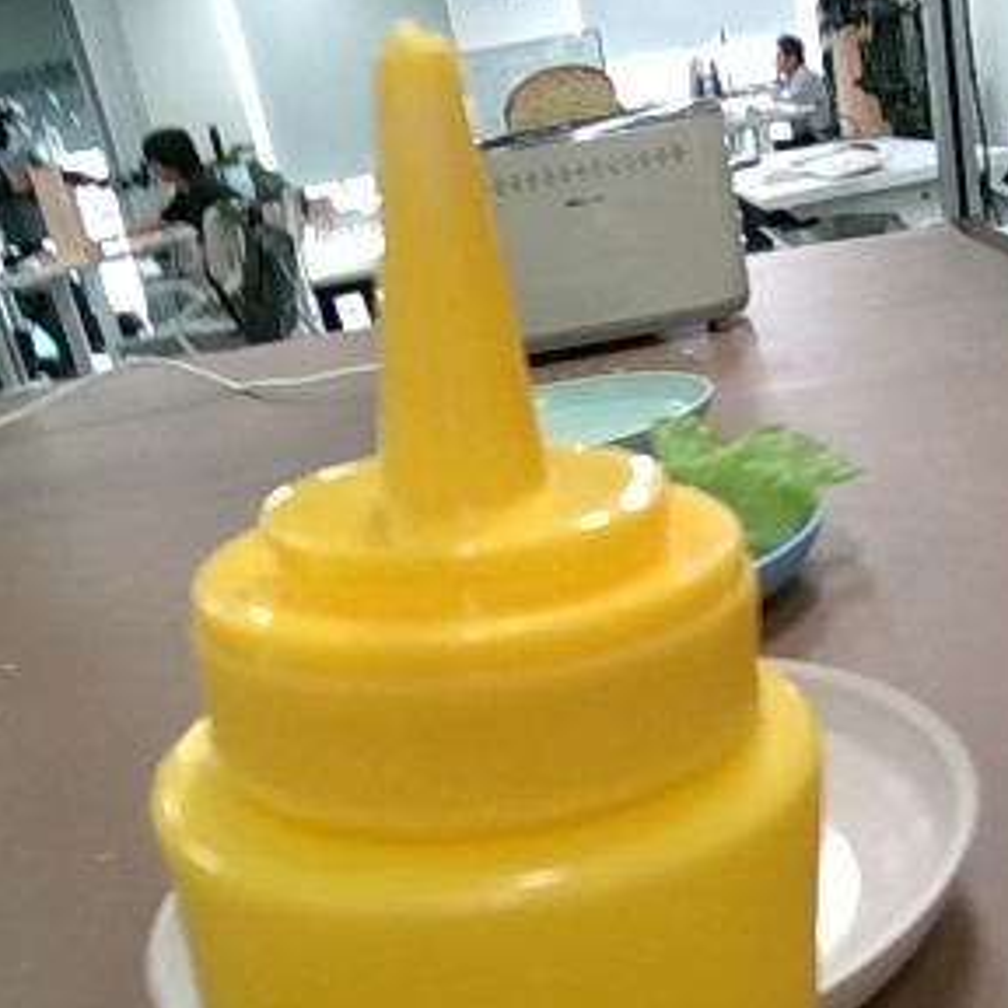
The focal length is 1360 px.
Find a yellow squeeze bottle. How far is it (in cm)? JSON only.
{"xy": [491, 796], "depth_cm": 8.1}
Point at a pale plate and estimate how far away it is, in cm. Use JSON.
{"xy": [901, 775], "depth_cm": 34.7}
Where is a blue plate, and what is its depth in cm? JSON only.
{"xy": [785, 558], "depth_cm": 50.6}
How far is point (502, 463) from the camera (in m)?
0.09
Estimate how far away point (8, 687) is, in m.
0.59
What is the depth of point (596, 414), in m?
0.82
